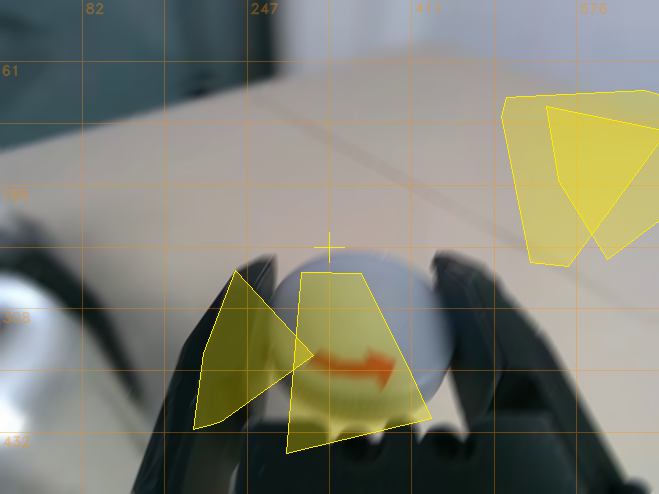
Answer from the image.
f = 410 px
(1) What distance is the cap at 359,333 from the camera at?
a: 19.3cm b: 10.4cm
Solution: b
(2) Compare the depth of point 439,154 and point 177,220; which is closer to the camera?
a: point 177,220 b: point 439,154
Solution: a
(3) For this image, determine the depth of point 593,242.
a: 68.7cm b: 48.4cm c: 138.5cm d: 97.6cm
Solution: b
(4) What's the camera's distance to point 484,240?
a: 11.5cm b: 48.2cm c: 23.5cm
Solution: b
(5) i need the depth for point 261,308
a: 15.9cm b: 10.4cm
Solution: b
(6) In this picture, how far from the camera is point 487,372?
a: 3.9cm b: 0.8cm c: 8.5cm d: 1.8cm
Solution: c
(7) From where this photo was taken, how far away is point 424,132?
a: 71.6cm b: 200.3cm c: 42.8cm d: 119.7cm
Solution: a
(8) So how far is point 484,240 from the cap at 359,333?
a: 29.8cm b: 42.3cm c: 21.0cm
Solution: b
